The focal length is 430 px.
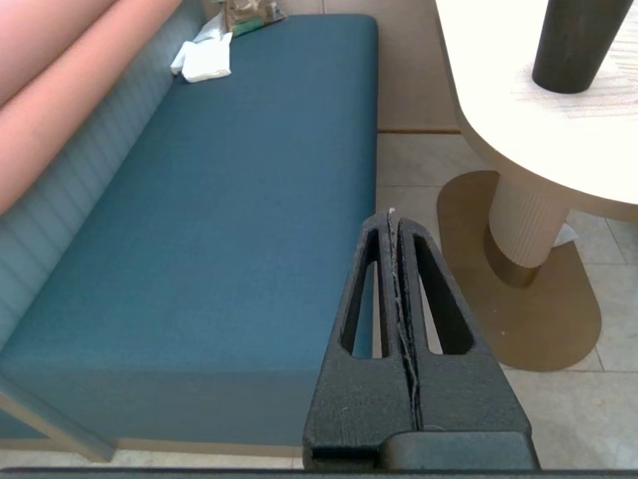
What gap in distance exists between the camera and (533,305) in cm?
105.5

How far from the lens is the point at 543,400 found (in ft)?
2.96

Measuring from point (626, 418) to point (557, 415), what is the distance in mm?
142

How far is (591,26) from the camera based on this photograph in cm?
37.5

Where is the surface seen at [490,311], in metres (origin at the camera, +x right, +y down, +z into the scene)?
(0.431, 0.179, 1.054)

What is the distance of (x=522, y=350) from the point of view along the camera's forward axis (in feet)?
3.22

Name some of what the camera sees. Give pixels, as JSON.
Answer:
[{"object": "blue bench seat", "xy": [223, 219]}]

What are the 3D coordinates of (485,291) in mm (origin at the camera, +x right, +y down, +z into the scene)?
(431, 135, 1089)

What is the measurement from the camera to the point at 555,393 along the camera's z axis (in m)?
0.91

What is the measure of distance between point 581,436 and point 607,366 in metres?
0.18

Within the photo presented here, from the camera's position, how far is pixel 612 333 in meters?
0.98

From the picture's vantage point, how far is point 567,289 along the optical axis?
1074mm

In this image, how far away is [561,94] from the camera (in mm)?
420
